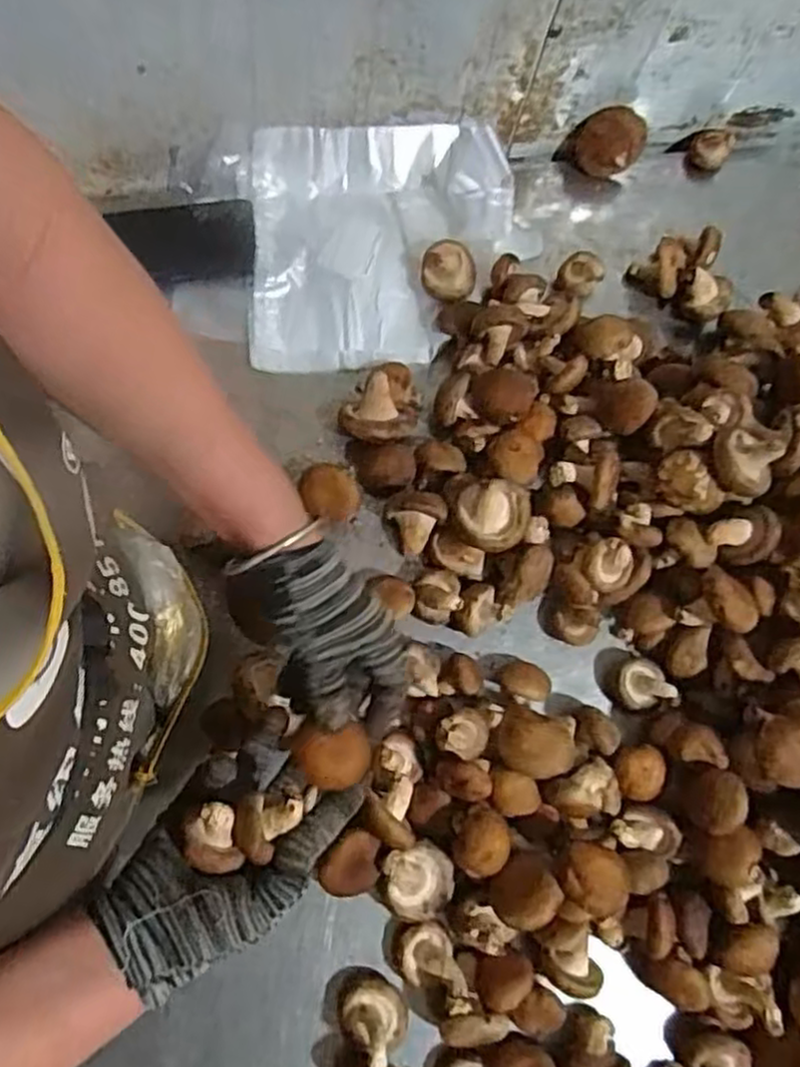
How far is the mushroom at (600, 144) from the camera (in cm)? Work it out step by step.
Endpoints: (636, 111), (577, 174)
Physical size ≈ 8.2 cm
Apparent size = √((636 − 577)² + (174 − 111)²) = 86 px
Focal length ≈ 740 px
Depth = focal length × physical size / apparent size = 740 × 8.2 / 86 = 70.6 cm
